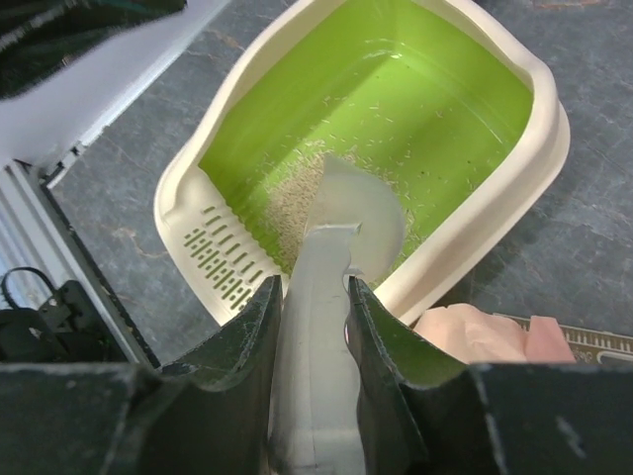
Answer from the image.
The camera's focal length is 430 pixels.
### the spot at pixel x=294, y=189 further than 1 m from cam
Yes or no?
No

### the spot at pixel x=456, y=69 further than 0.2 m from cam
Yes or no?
Yes

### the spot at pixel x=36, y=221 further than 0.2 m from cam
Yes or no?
Yes

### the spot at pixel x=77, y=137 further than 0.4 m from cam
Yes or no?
Yes

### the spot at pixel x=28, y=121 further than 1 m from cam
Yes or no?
No

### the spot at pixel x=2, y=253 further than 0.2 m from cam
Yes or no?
Yes

